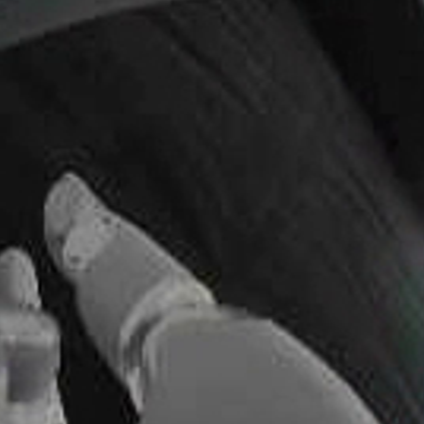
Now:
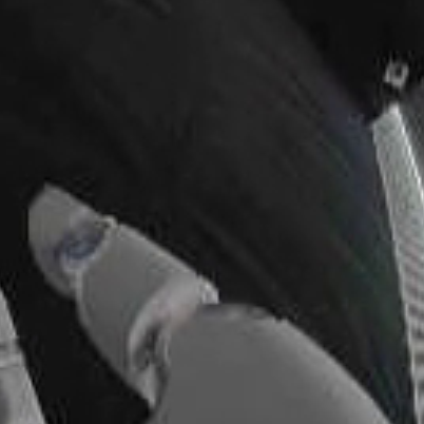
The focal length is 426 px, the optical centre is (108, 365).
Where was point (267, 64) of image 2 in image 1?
[350, 185]
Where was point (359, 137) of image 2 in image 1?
out of view
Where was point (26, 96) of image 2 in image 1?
[121, 158]
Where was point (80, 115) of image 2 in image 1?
[168, 190]
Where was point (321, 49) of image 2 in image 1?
[403, 181]
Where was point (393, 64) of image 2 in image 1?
out of view
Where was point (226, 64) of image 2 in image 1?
[311, 176]
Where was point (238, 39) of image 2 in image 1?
[326, 154]
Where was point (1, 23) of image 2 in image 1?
[107, 84]
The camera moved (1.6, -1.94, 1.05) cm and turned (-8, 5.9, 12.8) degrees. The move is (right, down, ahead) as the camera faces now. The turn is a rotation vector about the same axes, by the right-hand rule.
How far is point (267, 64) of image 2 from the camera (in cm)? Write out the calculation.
Match in image 1: (350, 185)
Lens distortion: too large to triangulate
Depth: about 160.2 cm
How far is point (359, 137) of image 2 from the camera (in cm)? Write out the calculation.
Match in image 1: out of view, so can't triangulate
Depth: about 204.3 cm
